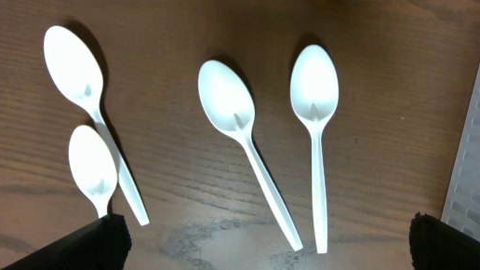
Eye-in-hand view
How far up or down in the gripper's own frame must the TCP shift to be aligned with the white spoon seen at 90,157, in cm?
5.5cm down
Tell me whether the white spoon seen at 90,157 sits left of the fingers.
Yes
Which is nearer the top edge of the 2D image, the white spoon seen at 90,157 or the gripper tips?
The white spoon seen at 90,157
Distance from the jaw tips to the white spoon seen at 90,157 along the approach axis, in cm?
12.9cm
